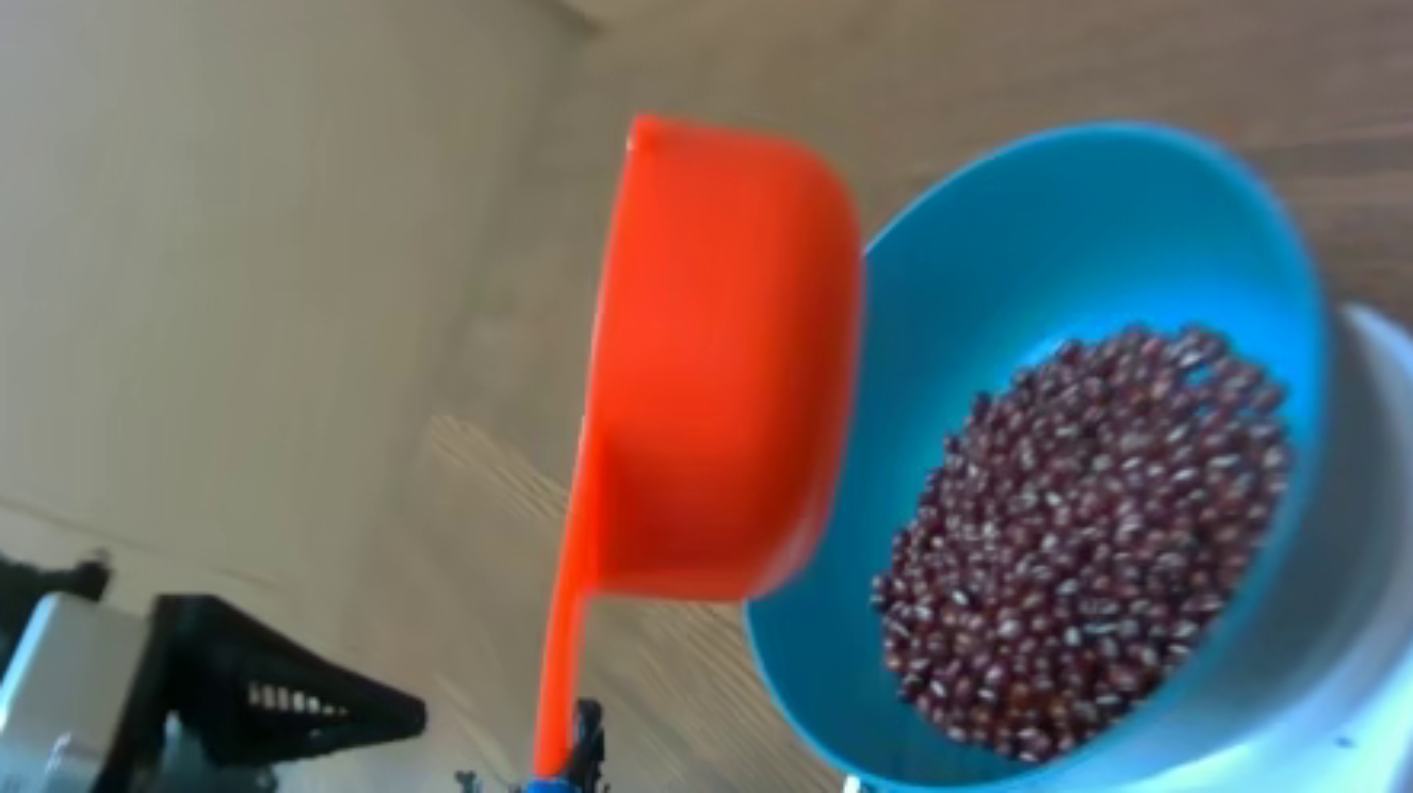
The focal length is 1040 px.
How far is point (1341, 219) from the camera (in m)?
0.300
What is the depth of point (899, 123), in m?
0.505
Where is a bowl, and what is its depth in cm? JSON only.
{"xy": [1107, 225], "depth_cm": 27.6}
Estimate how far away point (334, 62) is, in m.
0.930
